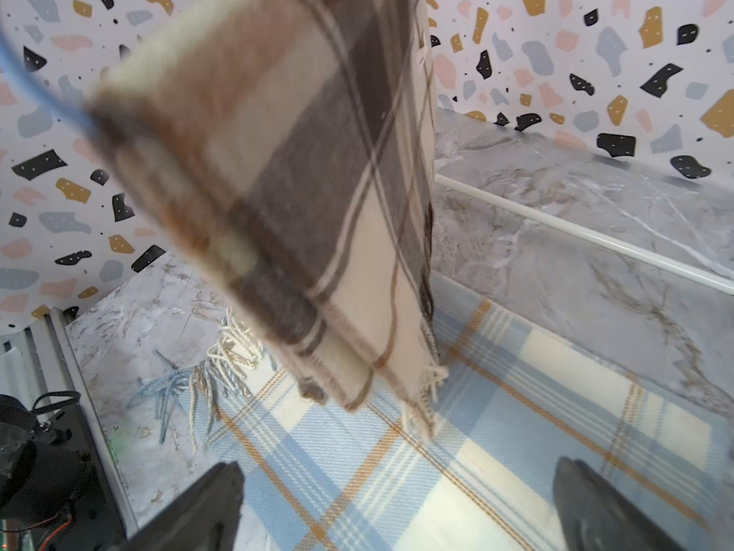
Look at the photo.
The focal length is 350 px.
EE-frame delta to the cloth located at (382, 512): 2 centimetres left, 21 centimetres down, 12 centimetres forward.
